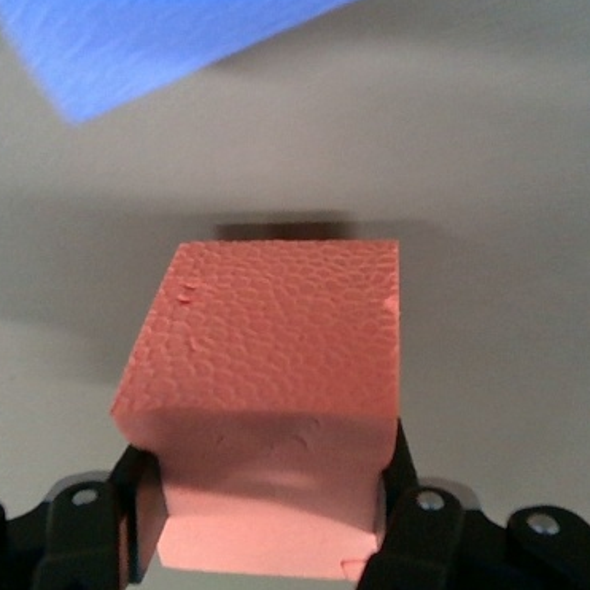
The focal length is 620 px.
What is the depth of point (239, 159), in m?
0.176
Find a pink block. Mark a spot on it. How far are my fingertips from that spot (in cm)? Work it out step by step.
Where the fingertips would meet: pixel (273, 464), depth ≈ 16.4 cm
Pink block: pixel (260, 387), depth ≈ 12.5 cm
Ahead = object depth - fingertip depth = 12.5 - 16.4 = -3.9 cm
Right of the fingertips ≈ 0.0 cm
Down from the fingertips ≈ -3.1 cm
Straight-line distance = sqrt(ahead^2 + right^2 + down^2) = sqrt((-3.9)^2 + 0.0^2 + (-3.1)^2) = 5.0 cm
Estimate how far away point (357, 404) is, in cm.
12.0
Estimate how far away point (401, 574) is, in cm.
8.8
